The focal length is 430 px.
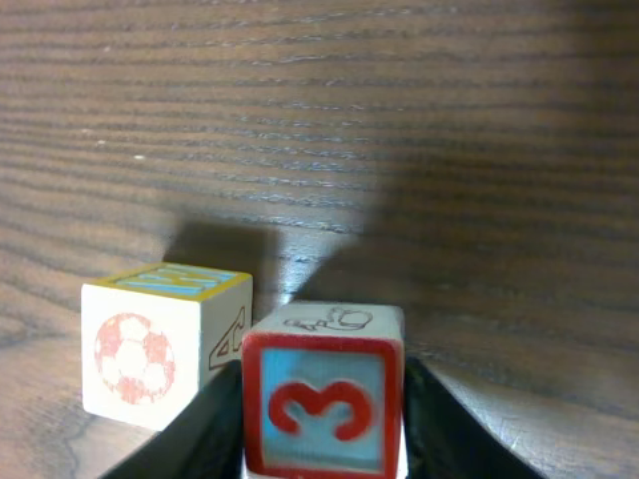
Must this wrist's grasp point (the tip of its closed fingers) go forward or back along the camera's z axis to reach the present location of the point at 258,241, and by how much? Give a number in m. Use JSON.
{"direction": "forward", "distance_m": 0.020}

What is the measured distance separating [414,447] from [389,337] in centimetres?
2.3

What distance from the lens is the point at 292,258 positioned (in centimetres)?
11.3

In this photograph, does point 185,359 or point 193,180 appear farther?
point 193,180

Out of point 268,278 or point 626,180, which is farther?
point 268,278

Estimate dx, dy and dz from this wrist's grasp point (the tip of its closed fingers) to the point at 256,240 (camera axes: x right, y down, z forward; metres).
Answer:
(-0.016, -0.034, 0.020)

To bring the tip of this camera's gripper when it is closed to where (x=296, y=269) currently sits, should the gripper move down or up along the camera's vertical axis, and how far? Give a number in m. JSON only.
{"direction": "up", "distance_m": 0.027}

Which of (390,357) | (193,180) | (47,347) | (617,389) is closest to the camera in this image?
(390,357)

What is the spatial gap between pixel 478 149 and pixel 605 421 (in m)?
0.068

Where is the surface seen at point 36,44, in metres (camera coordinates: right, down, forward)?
(-0.085, -0.058, 0.127)

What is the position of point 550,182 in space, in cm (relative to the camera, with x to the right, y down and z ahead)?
(5.1, -1.2, 9.5)

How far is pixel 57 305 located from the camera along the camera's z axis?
136 mm

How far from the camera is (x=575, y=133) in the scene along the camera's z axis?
92 mm

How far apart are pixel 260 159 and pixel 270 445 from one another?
2.69 inches

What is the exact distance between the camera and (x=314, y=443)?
76mm

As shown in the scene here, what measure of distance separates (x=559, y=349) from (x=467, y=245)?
0.031 meters

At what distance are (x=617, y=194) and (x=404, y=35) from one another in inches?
2.30

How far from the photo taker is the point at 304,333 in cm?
7.9

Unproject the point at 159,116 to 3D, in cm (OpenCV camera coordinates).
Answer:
(-4.4, -3.4, 11.9)

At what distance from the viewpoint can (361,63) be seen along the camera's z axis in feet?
0.337

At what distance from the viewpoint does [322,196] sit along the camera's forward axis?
10.9 centimetres

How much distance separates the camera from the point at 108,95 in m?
0.122

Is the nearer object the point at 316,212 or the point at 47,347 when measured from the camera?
the point at 316,212

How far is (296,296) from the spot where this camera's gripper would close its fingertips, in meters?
0.028

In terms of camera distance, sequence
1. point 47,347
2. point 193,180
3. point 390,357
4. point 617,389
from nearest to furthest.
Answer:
point 390,357
point 617,389
point 193,180
point 47,347

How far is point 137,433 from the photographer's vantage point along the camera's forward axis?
13.3 centimetres

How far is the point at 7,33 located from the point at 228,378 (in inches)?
5.03
